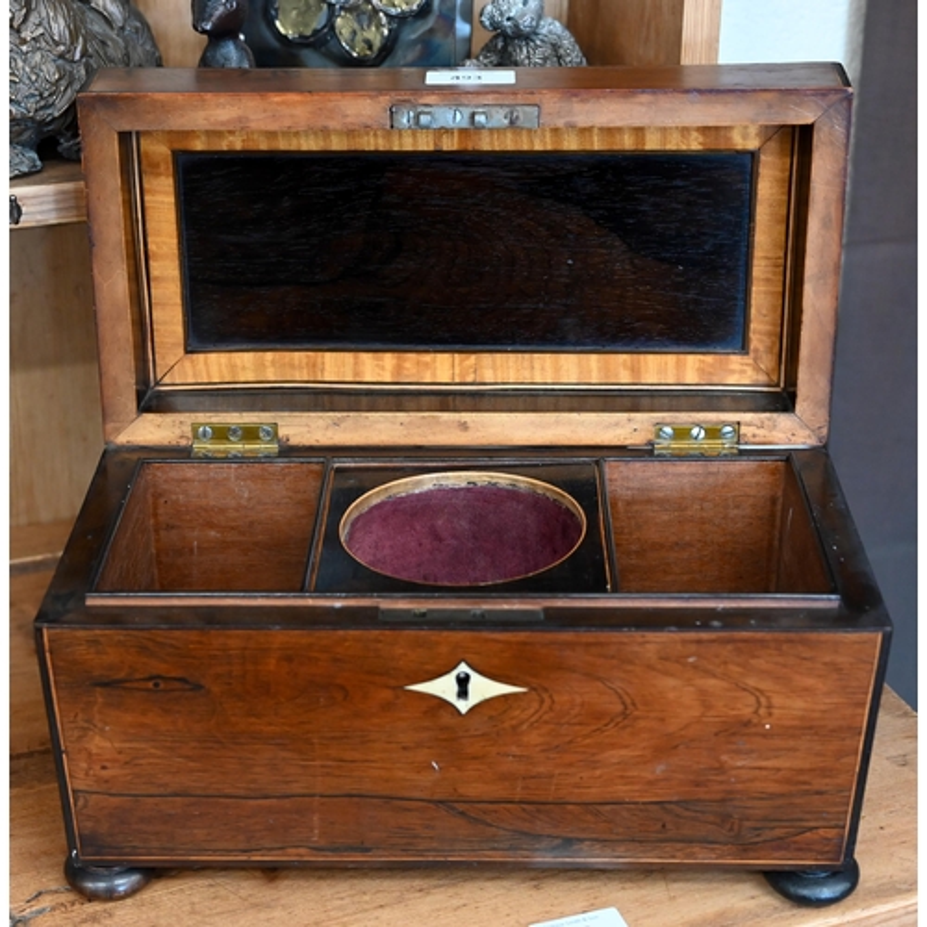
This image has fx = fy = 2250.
How far off is the dark metal object at (464, 115) from whoever took this picture?
Answer: 0.842 m
How far does the camera sit from the open lid at (469, 254)?
Answer: 0.911 m
Could you work out the distance between the wooden box at (466, 481) and the dark metal object at (464, 115)?
Answer: 0.146 m
Find the depth of the point at (855, 256).
Answer: 1.042 m
is the camera less than 2 m away from the bun foot at (816, 885)
Answer: Yes
How far is the open lid at (469, 254) to the bun foot at (816, 885)?
Answer: 0.285 m
Straight-line distance, the point at (277, 203) to the point at (855, 256)?
Answer: 0.293 m
Depth reading at the wooden box?
Answer: 0.894 m
